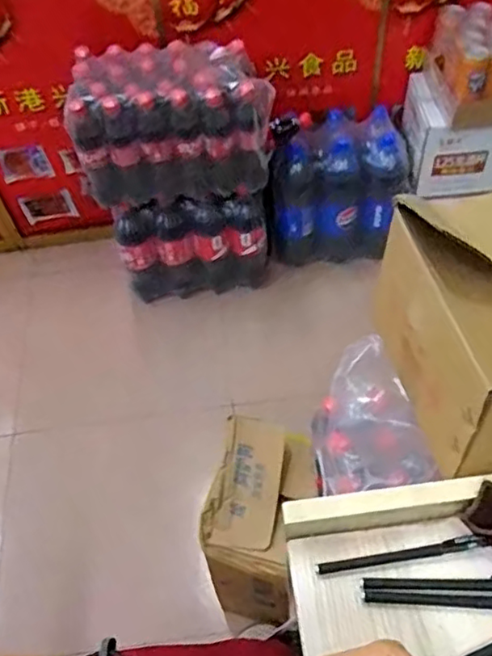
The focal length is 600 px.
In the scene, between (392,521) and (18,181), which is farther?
(18,181)

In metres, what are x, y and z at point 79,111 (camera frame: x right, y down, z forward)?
(-0.288, -0.371, 1.139)

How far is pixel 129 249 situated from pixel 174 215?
5.23 inches

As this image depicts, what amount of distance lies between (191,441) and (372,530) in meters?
0.934

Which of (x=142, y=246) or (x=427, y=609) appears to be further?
(x=142, y=246)

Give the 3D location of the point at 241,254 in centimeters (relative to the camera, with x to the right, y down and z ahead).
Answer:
(-0.7, -16.3, 142.8)

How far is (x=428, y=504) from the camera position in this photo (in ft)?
1.472

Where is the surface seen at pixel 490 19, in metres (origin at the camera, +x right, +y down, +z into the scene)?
(0.469, -0.577, 1.220)

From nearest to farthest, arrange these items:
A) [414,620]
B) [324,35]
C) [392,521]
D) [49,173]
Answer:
[414,620]
[392,521]
[324,35]
[49,173]

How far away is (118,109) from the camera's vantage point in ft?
3.783

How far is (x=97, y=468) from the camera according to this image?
134.8cm

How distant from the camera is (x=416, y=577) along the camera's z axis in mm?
433

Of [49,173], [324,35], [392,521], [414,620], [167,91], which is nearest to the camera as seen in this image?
[414,620]

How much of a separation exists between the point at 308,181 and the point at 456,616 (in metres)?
1.124

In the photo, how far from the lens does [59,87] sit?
53.41 inches

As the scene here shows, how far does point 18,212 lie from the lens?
5.204 feet

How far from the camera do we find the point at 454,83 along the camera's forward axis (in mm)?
1180

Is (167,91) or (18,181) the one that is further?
(18,181)

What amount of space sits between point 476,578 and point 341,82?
120.6 cm

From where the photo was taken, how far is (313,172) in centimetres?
138.9

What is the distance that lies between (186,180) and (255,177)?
0.462ft

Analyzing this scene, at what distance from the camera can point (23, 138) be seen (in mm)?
1421

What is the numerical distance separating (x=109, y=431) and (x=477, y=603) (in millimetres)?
1049
